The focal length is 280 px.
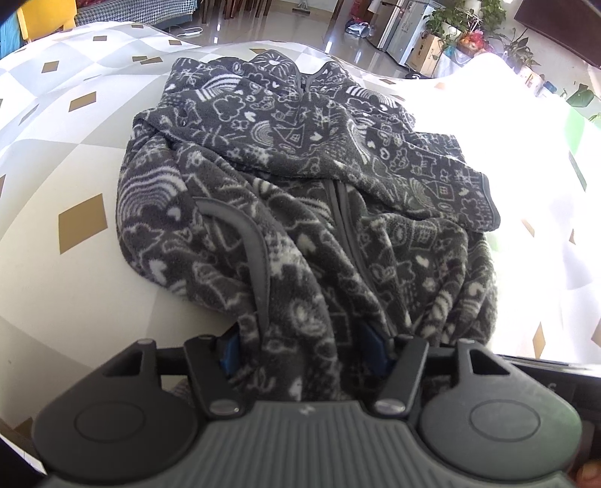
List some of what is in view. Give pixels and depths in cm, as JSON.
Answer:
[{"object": "dark grey fleece jacket", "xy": [300, 210], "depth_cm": 15.3}]

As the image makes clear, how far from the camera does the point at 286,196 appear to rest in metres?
0.156

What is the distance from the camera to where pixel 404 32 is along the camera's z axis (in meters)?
1.774

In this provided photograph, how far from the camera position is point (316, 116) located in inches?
10.45

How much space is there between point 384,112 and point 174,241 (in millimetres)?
355

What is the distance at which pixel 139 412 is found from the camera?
51 millimetres

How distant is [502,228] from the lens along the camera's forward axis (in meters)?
0.302

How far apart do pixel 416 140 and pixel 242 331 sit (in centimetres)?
32.2

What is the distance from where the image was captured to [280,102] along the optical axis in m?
0.277

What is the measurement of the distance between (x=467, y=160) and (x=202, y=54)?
1.729 ft

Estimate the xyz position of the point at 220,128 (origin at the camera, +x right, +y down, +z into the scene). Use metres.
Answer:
(-0.081, -0.122, 0.233)

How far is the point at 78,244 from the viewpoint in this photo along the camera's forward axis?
0.149 meters

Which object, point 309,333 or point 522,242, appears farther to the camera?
point 522,242

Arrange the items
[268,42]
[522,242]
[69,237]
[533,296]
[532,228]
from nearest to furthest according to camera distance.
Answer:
[69,237]
[533,296]
[522,242]
[532,228]
[268,42]

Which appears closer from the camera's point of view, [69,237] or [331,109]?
[69,237]

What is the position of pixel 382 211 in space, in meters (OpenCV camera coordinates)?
(0.064, -0.040, 0.229)

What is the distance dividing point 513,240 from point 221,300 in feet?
1.179

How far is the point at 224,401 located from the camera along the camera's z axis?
2.43 inches
